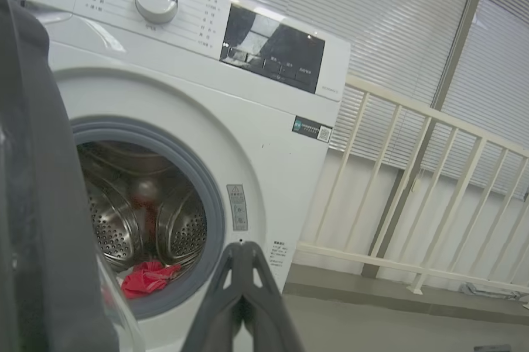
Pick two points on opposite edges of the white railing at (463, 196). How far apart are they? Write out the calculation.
Actual size ≈ 76.3 cm
Opposite edges: (435, 277), (487, 131)
Size in pixels = sqrt((487 - 435)^2 + (277 - 131)^2) = 155 px
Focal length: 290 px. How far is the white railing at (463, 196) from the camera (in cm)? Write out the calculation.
Depth = focal length * actual size / size in pixels = 290 * 76.3 / 155 = 142.8 cm
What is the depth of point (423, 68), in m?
1.297
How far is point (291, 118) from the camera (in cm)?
43.2
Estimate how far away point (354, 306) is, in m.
1.342
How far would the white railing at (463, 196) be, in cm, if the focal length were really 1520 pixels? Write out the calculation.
Depth = focal length * actual size / size in pixels = 1520 * 76.3 / 155 = 748.2 cm
